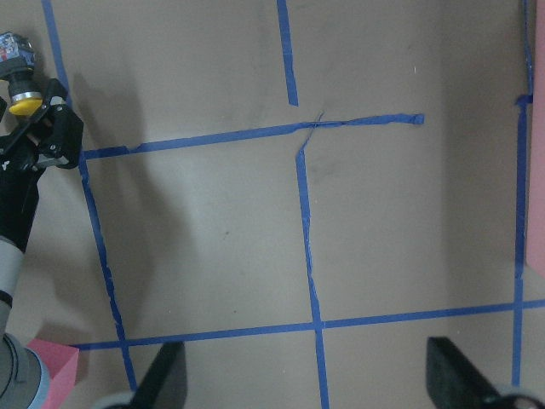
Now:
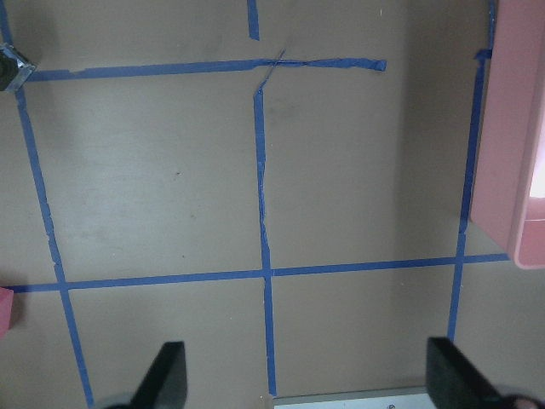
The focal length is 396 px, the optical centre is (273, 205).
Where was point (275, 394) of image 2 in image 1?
out of view
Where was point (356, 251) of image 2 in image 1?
[407, 301]
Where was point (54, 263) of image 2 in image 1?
[116, 322]
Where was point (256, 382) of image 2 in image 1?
out of view
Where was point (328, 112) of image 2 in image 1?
[369, 167]
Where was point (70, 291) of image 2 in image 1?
[130, 348]
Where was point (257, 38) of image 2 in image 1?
[296, 104]
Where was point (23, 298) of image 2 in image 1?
[87, 355]
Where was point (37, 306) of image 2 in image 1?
[101, 362]
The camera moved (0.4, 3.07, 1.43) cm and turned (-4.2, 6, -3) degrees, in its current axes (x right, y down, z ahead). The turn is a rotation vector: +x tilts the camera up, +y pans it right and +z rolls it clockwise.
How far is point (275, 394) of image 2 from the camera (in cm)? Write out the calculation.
In image 1: out of view, so can't triangulate
Depth: about 54.3 cm
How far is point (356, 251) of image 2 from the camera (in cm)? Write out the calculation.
In image 1: (407, 301)
Lens distortion: small
With the camera's turn undone = (407, 301) rotated by (4.2, -6, 3) degrees = (356, 274)
Parallax in y = 274 - 251 = 23 px
Pixels from centre = 274 - 205 = 69 px
Depth = (focal length * move down - pixels from centre * move ahead) / parallax = (396 * 3.07 - 69 * 1.43) / 23 = (1215.72 - 98.67) / 23 = 1117.05 / 23 = 48.6 cm
